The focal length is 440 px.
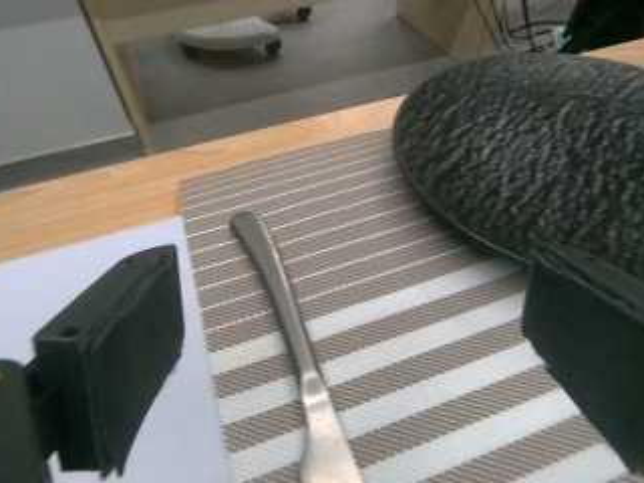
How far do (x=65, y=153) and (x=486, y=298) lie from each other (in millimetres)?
1325

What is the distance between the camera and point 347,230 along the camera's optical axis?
0.24 metres

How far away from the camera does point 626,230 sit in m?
0.22

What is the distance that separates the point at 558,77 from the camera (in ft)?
0.98

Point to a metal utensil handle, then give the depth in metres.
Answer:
(284, 302), 0.207 metres

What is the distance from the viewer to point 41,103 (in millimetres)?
1089

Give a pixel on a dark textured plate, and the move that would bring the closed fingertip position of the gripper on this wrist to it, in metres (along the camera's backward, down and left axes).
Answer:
(576, 151), offset (-0.152, -0.060, -0.146)

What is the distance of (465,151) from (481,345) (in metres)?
0.12

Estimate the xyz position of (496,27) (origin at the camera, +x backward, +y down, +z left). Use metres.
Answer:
(-1.465, -0.716, -0.580)

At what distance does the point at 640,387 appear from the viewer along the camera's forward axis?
0.07 m

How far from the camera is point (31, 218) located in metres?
0.28

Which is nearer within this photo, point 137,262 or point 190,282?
point 137,262

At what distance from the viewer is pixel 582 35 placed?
48.66 inches

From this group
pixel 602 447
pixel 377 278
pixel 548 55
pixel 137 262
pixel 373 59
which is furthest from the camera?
pixel 373 59

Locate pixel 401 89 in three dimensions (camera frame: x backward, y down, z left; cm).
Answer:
(-146.9, -51.0, -26.5)

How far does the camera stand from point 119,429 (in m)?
0.07

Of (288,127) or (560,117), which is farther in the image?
(288,127)

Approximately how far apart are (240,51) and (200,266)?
1.67 m

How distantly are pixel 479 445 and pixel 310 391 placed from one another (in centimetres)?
6.7
